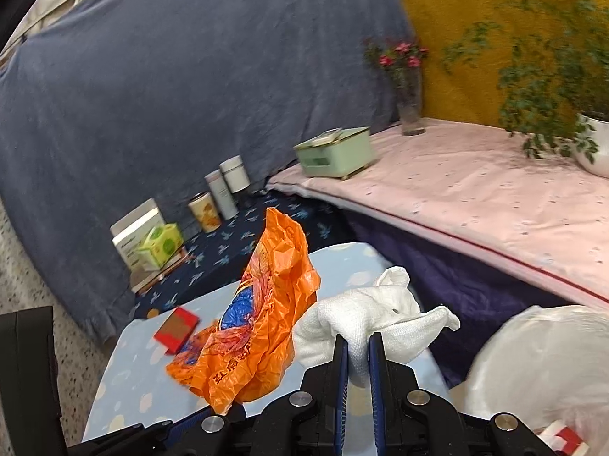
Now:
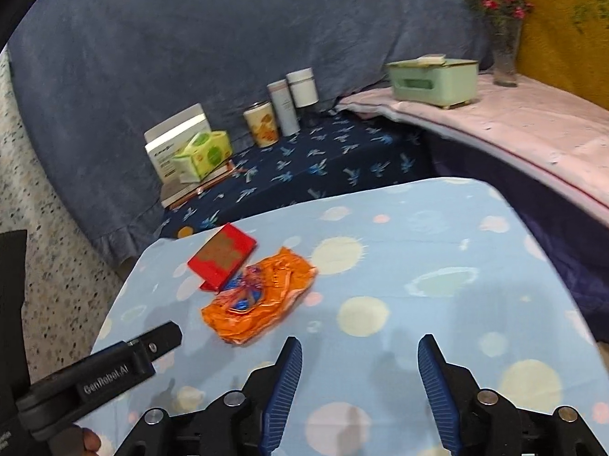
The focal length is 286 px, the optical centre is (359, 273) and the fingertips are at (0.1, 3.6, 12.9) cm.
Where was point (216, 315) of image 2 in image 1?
[175, 369]
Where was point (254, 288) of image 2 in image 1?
[197, 350]
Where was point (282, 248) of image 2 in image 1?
[215, 320]
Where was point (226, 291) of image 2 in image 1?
[181, 353]
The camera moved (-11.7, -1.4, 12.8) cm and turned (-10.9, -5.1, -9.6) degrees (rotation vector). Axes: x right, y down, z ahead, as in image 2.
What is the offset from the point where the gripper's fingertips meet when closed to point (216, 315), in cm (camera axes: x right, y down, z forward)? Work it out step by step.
Same point in image 1: (175, 369)
Lens distortion: too large to triangulate
Estimated depth: about 27.7 cm
Right of the camera: about -15.4 cm
Down from the camera: about 4.4 cm
Offset = (right, down, depth) - fingertips = (-15.4, 4.4, 27.7) - (0.1, 3.6, 12.9) = (-15.5, 0.8, 14.8) cm
Between the fingers? no
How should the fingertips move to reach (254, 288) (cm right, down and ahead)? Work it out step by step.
Same point in image 1: (197, 350)
Lens distortion: too large to triangulate
Estimated depth: about 29.9 cm
Right of the camera: about -11.7 cm
Down from the camera: about 1.7 cm
Offset = (right, down, depth) - fingertips = (-11.7, 1.7, 29.9) - (0.1, 3.6, 12.9) = (-11.8, -1.9, 17.0) cm
Between the fingers? no
